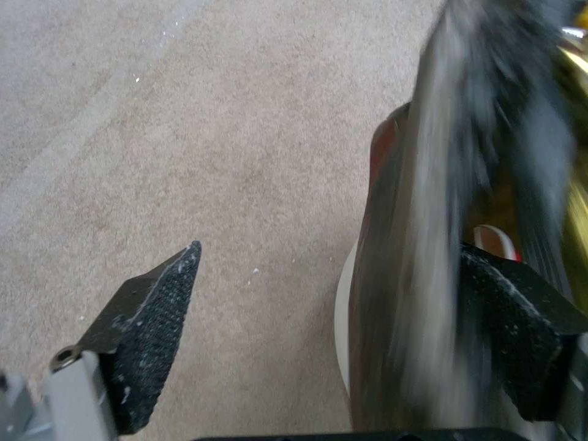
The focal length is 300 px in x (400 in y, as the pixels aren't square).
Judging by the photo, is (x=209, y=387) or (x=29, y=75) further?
(x=29, y=75)

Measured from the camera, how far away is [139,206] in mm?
384

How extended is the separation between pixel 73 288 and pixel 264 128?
29.1cm

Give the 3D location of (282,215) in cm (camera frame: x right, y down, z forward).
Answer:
(-1.5, -0.7, 40.3)

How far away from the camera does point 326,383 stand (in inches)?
12.99

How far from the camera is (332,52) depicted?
543 millimetres

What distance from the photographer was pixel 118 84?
471 millimetres

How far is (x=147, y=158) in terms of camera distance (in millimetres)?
417

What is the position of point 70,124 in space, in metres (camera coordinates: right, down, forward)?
(-0.325, -0.108, 0.430)

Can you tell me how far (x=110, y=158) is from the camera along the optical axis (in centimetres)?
41.1

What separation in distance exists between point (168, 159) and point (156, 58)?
6.86 inches

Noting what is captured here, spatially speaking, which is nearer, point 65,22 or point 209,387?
point 209,387

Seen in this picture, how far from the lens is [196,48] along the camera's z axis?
0.52m

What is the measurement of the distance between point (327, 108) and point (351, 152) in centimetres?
7.5

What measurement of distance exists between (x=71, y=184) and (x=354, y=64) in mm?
463

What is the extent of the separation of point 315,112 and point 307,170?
0.09m

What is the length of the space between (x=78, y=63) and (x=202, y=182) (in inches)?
11.17

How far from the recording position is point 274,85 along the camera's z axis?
499 mm

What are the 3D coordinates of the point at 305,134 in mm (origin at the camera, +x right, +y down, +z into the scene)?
(20, -102, 461)

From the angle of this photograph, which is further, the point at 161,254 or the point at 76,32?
the point at 76,32

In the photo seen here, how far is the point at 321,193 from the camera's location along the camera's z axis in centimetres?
42.1
